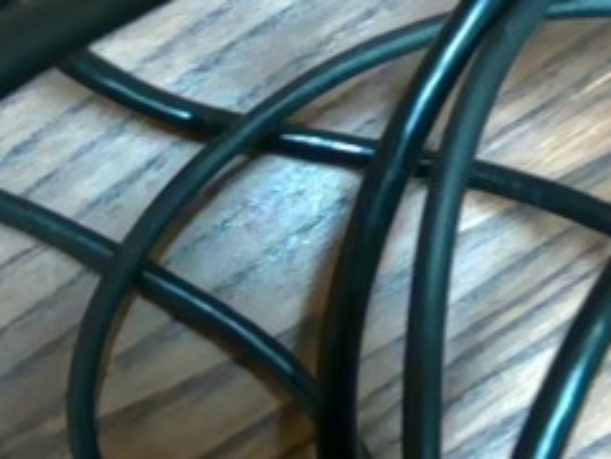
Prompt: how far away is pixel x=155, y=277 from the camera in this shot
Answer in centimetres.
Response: Somewhere near 12.9 centimetres.

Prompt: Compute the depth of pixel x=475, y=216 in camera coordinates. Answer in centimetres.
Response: I'd say 13.6 centimetres.

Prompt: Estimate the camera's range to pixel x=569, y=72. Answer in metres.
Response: 0.140 metres from the camera.

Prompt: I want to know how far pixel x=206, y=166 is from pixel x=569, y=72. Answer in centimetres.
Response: The distance is about 6.4 centimetres.

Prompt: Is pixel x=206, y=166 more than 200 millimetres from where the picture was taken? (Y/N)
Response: N

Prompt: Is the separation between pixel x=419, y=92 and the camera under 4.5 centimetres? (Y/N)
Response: N

